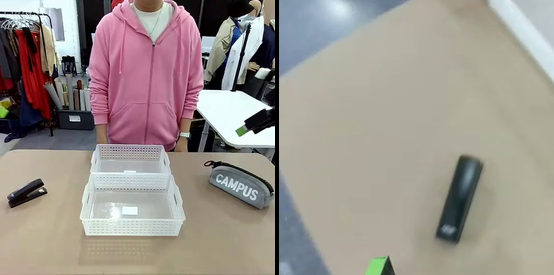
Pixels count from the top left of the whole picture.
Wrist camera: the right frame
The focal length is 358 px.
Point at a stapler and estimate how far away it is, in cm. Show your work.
Pixel: (459, 199)
Edges: (446, 240), (472, 156)
Size in pixels = √((472 − 446)² + (240 − 156)²) = 88 px
True size ≈ 11.1 cm
Depth = focal length × true size ÷ size in pixels = 358 × 11.1 ÷ 88 = 45.2 cm
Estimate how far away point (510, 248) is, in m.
0.474
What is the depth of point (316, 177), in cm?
50.0
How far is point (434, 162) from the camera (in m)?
0.503
